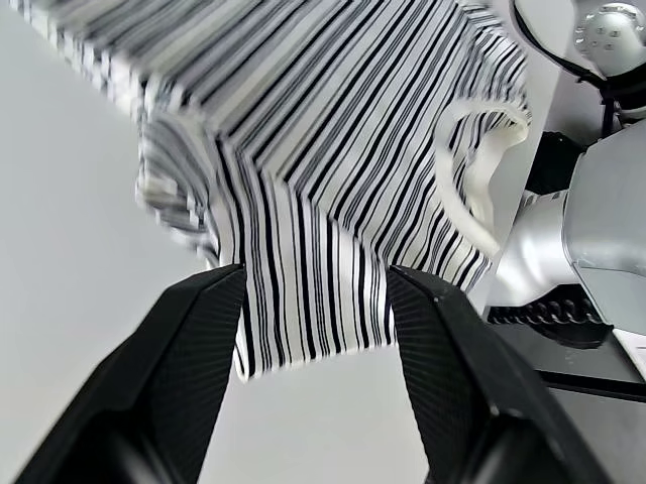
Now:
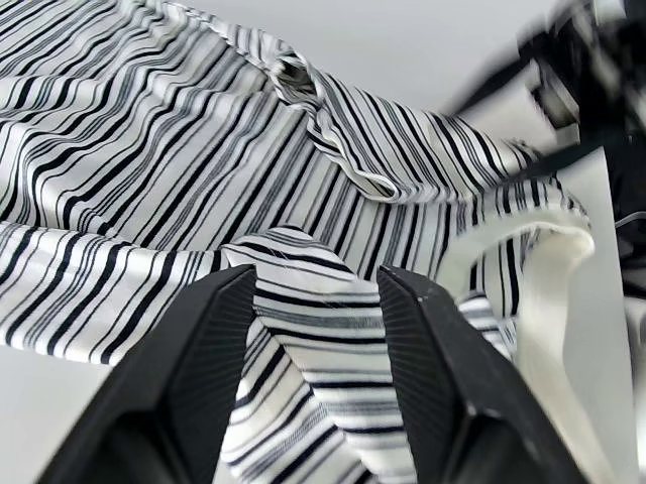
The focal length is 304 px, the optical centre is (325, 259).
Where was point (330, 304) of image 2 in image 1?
moved
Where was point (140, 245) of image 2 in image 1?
moved
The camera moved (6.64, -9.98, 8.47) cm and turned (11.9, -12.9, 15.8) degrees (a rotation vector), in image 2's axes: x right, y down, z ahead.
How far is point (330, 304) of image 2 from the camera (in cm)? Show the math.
Same point in image 1: it moved, so can't triangulate
Depth: about 15.0 cm
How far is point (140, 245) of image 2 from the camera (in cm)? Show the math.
Same point in image 1: it moved, so can't triangulate
Depth: about 15.5 cm
